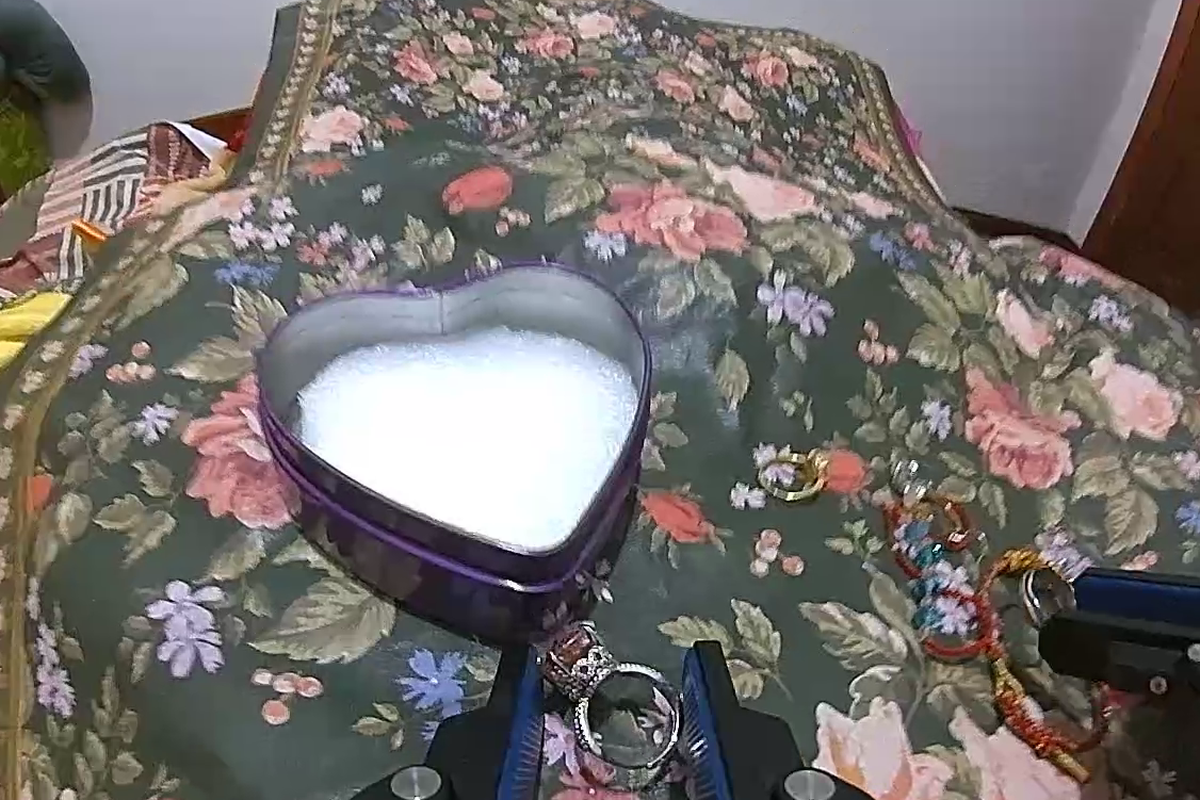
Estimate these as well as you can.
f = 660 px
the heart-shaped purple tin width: 8 cm
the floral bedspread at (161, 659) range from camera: 12 cm
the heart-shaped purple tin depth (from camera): 13 cm
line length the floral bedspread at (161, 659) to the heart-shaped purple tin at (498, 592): 8 cm
